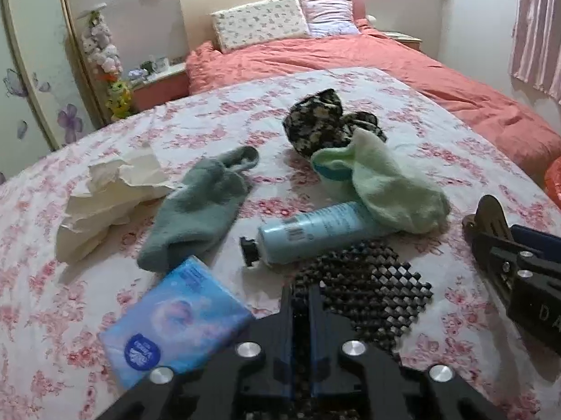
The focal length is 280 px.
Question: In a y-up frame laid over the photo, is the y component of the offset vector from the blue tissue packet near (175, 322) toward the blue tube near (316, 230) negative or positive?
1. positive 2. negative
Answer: 1

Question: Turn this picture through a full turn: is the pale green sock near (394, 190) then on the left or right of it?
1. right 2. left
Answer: 1

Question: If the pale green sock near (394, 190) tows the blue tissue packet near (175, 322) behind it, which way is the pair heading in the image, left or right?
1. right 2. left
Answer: 1

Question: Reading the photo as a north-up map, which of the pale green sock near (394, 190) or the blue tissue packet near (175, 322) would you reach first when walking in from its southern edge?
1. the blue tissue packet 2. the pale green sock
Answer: 1

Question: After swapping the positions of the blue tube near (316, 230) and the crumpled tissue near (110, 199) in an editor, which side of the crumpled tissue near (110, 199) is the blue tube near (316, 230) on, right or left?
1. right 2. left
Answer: 2

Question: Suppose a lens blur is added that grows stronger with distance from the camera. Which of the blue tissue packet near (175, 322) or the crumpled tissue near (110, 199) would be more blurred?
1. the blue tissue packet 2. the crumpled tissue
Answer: 2

